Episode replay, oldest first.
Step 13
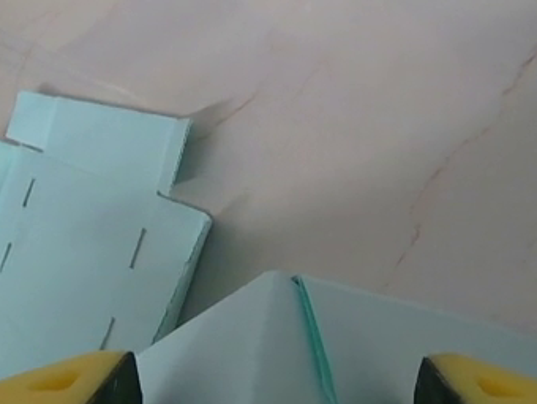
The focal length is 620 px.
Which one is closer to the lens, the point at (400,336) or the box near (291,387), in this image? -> The box near (291,387).
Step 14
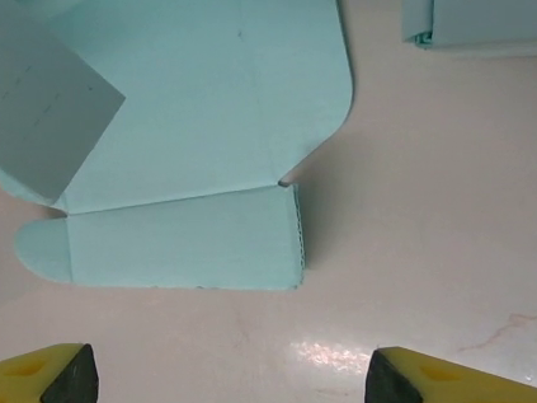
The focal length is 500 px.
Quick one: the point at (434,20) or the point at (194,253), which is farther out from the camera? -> The point at (194,253).
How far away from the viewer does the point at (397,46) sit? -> 6.3 in.
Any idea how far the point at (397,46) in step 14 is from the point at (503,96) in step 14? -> 1.4 in.
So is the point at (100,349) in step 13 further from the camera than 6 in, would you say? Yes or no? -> Yes.
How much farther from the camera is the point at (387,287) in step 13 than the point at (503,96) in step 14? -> 2.1 in.
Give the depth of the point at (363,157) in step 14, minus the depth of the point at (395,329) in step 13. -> 2.3 in.
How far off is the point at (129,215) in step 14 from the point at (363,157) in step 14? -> 5.0 in.
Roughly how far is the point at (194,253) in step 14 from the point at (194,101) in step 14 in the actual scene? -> 2.7 in.
